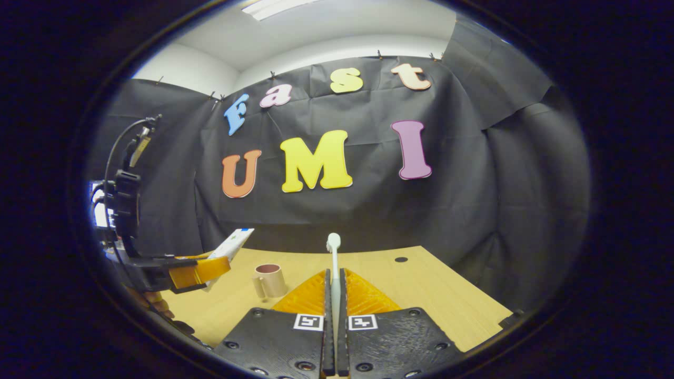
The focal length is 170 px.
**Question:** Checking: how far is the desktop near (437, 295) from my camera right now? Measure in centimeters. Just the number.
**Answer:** 31.2

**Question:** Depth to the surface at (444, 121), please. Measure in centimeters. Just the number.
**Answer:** 65.2

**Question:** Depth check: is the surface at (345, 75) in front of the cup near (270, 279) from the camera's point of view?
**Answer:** no

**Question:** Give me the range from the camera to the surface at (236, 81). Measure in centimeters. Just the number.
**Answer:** 108.5

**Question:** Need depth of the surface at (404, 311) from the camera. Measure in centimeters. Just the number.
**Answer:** 6.2

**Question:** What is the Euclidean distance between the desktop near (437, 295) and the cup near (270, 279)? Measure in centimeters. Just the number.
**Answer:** 45.0

